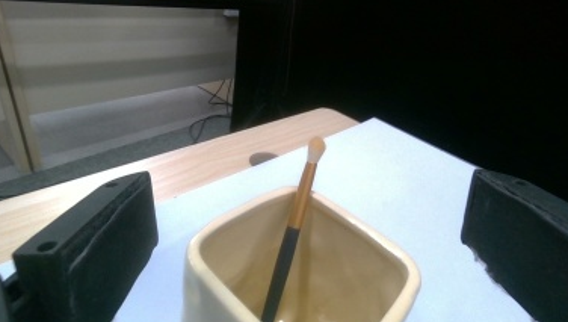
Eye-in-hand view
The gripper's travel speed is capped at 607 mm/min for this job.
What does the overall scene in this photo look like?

A cream-coloured, rounded-square container holding a slim brush sits on a pale sheet over a light wood tabletop. Dark gripper fingers appear at the left and right edges. Behind the table are a large black area and, at the upper left, a pale panel with some dark cables near the floor.

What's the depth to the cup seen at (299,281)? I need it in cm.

Close to 19.8 centimetres.

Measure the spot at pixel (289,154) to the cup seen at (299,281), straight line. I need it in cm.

Straight line: 23.4 centimetres.

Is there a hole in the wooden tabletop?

Yes, there is a round hole in the wooden tabletop.

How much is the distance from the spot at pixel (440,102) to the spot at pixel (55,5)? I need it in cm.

Around 127.8 centimetres, point to point.

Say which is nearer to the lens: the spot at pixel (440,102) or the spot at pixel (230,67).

The spot at pixel (440,102), it seems.

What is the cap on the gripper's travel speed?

607 mm/min

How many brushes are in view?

There is one brush in view.

